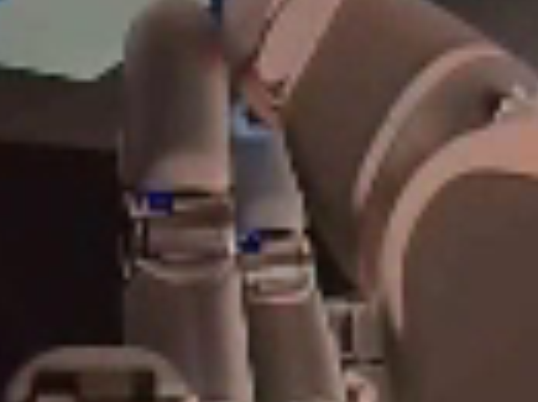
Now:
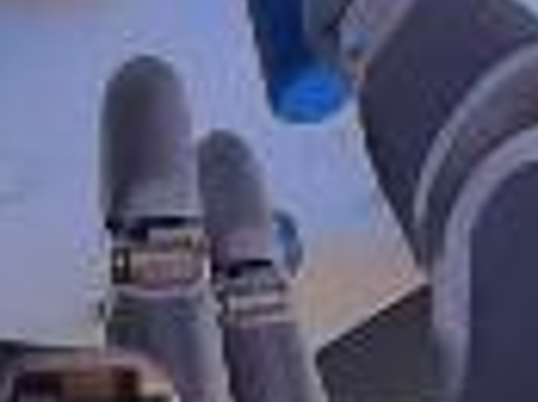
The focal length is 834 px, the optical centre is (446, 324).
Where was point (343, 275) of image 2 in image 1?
out of view
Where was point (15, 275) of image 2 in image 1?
out of view
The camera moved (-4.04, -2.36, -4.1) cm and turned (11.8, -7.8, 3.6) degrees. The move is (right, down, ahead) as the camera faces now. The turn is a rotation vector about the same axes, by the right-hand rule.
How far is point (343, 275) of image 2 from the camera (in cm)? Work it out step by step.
In image 1: out of view, so can't triangulate
Depth: about 36.8 cm
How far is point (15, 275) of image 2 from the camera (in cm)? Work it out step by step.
In image 1: out of view, so can't triangulate
Depth: about 25.3 cm
